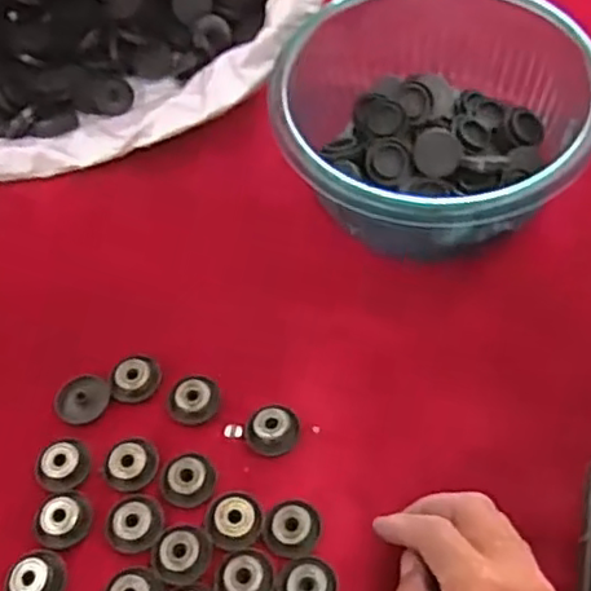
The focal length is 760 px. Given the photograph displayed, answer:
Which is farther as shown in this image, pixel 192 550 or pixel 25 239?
pixel 25 239

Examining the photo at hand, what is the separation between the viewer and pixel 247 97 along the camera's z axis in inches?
22.45

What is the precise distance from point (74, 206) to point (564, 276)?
0.358 metres

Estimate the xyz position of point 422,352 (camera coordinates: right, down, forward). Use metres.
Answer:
(0.081, 0.036, 0.477)

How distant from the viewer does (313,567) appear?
16.06 inches

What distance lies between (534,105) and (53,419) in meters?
0.399

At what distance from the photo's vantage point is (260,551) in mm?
416

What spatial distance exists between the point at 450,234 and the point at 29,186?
0.316 m

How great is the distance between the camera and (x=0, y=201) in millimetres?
584

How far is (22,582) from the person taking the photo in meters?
0.418

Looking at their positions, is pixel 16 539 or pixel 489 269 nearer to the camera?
pixel 16 539

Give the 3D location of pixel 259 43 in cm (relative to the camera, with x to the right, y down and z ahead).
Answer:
(-2.5, -18.2, 56.2)

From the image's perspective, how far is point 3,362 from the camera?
519 mm

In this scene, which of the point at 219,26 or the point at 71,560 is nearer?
the point at 71,560

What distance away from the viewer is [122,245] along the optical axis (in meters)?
0.562

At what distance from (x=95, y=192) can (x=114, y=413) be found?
7.31 inches

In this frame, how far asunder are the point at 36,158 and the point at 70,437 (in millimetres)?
229

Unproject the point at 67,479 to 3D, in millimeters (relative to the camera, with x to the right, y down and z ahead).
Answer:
(-134, 109, 452)

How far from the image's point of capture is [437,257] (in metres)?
0.519

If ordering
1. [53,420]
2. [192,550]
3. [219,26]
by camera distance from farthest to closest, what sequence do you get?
[219,26] → [53,420] → [192,550]

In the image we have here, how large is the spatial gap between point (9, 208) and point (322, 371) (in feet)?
0.895

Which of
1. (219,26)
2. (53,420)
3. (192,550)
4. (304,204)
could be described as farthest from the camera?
(219,26)

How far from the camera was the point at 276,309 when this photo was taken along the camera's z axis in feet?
1.700
